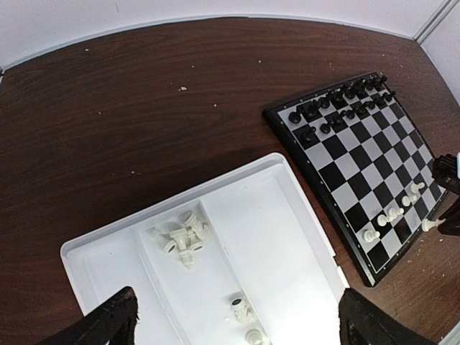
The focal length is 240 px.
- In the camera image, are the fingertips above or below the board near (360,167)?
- The fingertips appear below the board near (360,167) in the camera image.
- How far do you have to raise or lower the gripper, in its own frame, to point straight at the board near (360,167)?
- Shift 3cm down.
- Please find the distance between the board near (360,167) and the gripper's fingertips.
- The gap is 29cm.
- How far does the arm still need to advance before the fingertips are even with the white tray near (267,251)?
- Estimated 15cm.
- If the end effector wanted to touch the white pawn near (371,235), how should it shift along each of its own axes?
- Move 17cm right, 9cm down and 16cm forward.
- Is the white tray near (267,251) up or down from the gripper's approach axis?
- The gripper should go down.
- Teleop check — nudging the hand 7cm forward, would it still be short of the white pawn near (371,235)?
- yes
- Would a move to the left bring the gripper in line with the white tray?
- no
